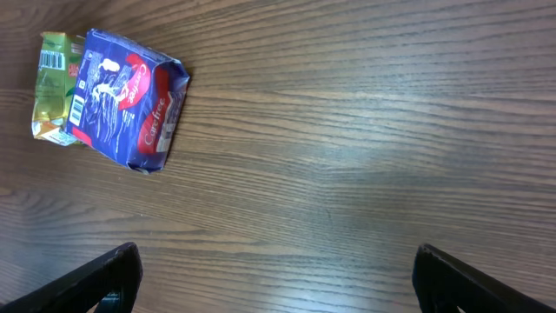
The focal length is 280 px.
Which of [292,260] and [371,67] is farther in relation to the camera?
[292,260]

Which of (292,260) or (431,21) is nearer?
(431,21)

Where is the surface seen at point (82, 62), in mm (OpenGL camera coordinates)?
(-218, 104, -314)

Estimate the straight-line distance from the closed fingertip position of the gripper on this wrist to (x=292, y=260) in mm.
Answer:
218

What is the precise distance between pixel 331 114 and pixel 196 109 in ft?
0.518

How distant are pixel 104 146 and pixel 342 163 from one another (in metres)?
0.256

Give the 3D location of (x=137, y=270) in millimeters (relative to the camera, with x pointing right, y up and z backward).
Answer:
(-46, -39, -94)

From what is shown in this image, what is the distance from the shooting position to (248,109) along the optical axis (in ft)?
1.018

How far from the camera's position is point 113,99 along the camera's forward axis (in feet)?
0.974

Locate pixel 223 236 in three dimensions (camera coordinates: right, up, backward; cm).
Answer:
(-5.9, -9.4, -32.5)

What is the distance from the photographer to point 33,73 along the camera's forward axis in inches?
16.86

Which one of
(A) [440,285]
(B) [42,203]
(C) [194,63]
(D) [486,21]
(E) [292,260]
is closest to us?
(A) [440,285]

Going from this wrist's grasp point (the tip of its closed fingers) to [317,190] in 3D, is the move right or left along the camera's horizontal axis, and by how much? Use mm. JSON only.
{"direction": "right", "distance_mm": 43}

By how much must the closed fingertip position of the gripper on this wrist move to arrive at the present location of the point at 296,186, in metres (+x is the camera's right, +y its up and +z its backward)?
(0.022, 0.002, -0.199)

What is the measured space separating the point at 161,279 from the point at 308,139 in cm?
25.9

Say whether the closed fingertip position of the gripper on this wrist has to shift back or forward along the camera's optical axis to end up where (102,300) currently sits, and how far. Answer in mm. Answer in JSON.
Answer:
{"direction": "back", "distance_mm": 17}

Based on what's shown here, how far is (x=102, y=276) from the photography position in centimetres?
7.5

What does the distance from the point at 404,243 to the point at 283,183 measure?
0.129 metres

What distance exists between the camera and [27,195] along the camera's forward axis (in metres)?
0.441

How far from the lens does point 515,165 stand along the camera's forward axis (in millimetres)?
232

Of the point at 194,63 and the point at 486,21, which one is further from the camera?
the point at 194,63

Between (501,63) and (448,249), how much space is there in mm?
166

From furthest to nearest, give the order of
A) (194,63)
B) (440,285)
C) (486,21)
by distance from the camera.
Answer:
1. (194,63)
2. (486,21)
3. (440,285)

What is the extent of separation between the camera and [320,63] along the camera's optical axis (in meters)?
0.283

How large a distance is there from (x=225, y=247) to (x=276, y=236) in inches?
2.57

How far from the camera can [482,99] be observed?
0.238 meters

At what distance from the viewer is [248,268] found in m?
0.315
